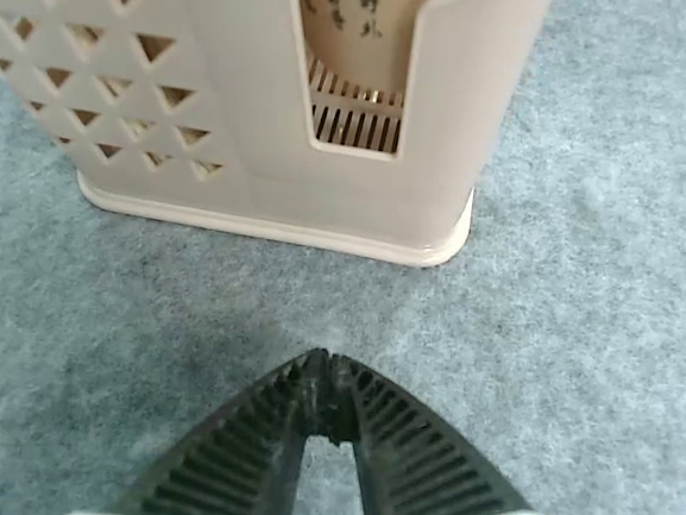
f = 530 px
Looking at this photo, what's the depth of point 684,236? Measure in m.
Approximately 0.191 m.
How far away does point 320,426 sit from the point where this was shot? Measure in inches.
Approximately 4.6 in.
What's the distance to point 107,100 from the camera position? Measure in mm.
Approximately 144 mm.
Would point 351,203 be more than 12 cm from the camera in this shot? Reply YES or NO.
YES.
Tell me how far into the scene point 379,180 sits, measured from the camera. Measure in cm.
Approximately 14.9 cm.
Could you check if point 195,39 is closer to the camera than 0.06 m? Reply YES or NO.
NO.
